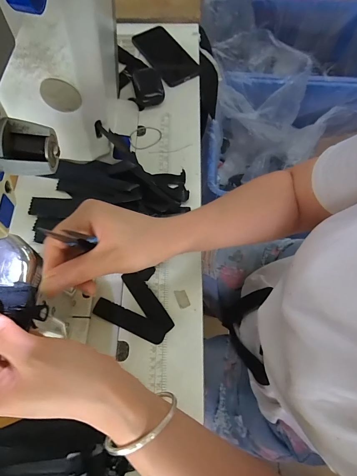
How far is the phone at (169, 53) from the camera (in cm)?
57.3
